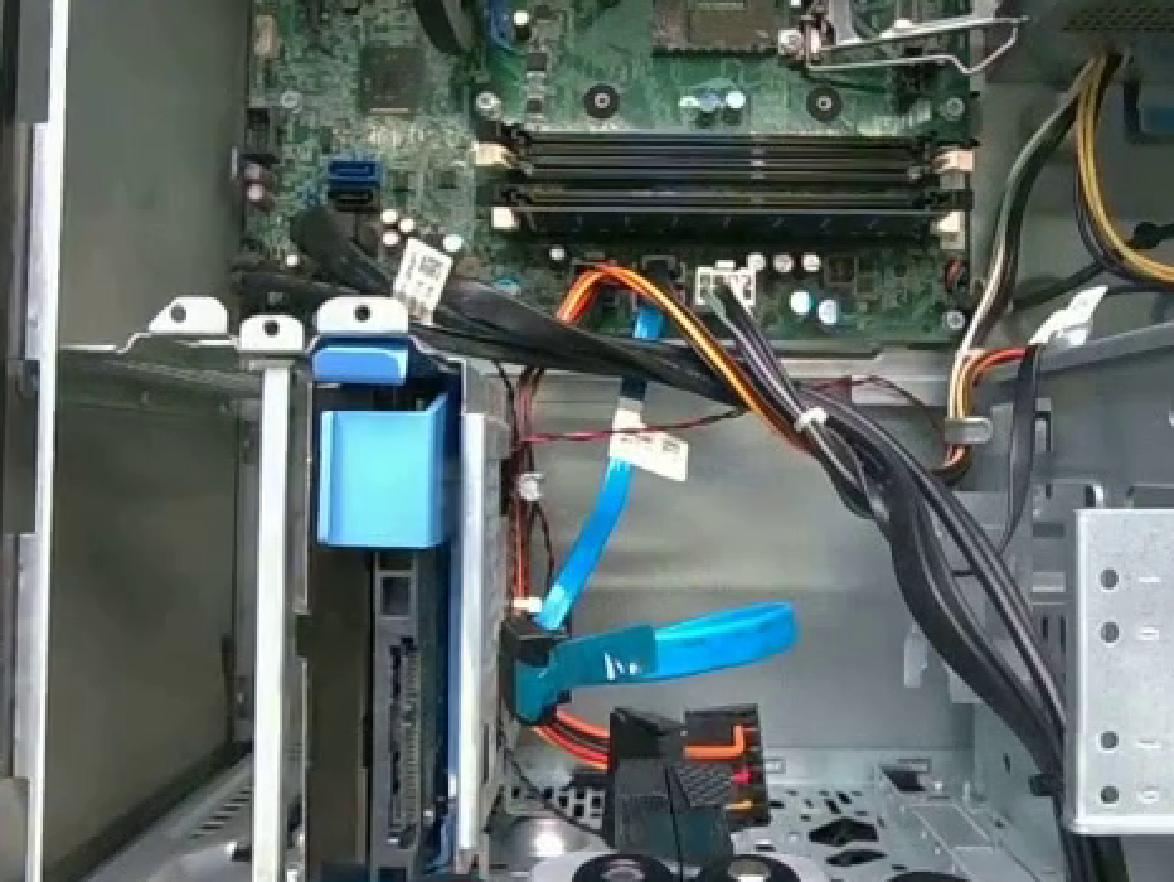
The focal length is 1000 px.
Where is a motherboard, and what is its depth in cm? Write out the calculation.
Location: (540, 26)
Endpoints: (249, 68), (967, 80)
Apparent span = √((967 − 249)² + (80 − 68)²) = 718 px
True span ≈ 24.2 cm
Depth = focal length × true span / apparent span = 1000 × 24.2 / 718 = 33.7 cm
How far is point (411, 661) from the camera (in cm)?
19.7
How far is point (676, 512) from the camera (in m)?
0.35
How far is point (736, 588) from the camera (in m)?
0.35
